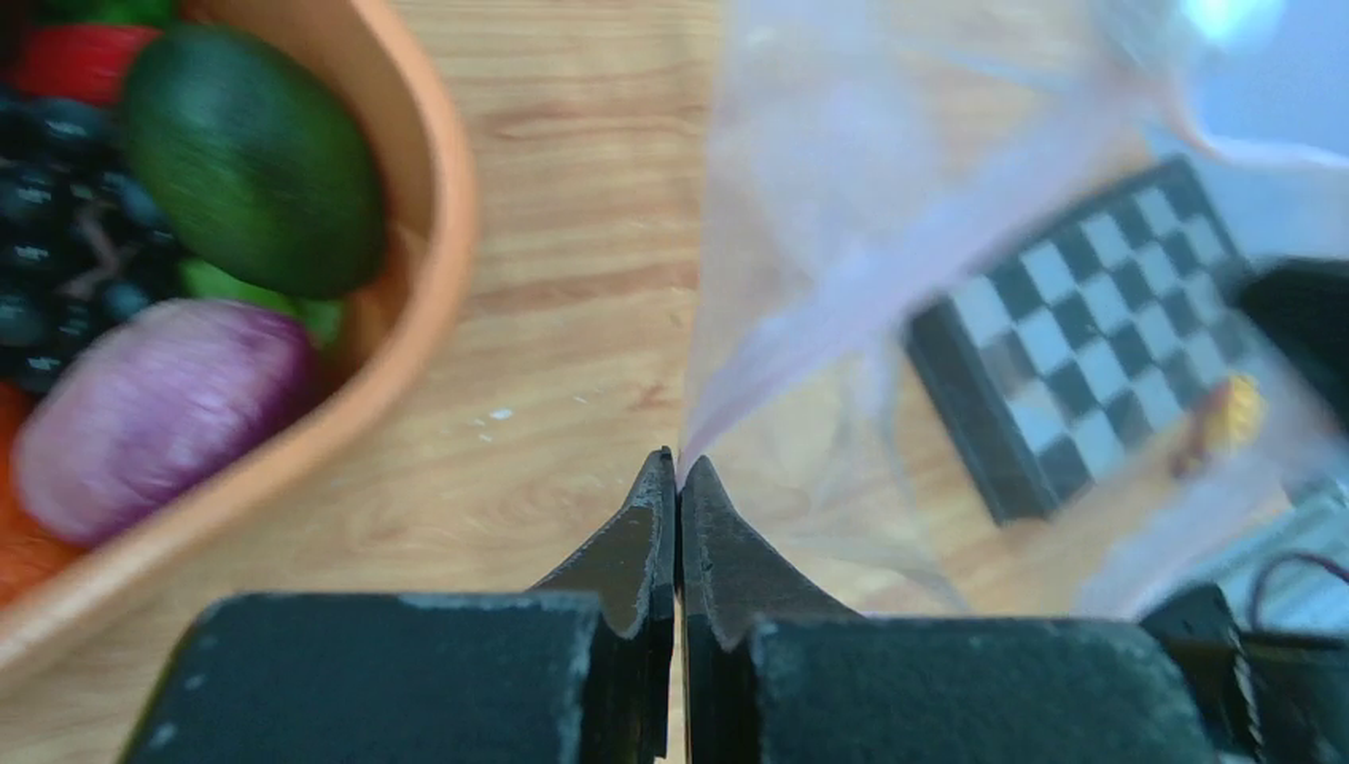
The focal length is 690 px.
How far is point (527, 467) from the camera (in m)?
0.322
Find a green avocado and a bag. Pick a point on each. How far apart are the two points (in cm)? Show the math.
Green avocado: at (255, 159), depth ≈ 16.4 cm
Bag: at (891, 239), depth ≈ 45.1 cm
Offset in the image plane ≈ 24.2 cm
Depth offset = 45.1 − 16.4 = 28.7 cm
Distance = √(offset in the image plane² + depth offset²) = √(24.2² + 28.7²) = 37.5 cm
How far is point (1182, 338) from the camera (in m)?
0.479
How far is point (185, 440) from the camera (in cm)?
16.3
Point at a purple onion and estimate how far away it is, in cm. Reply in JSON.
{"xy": [159, 398], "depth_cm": 16.3}
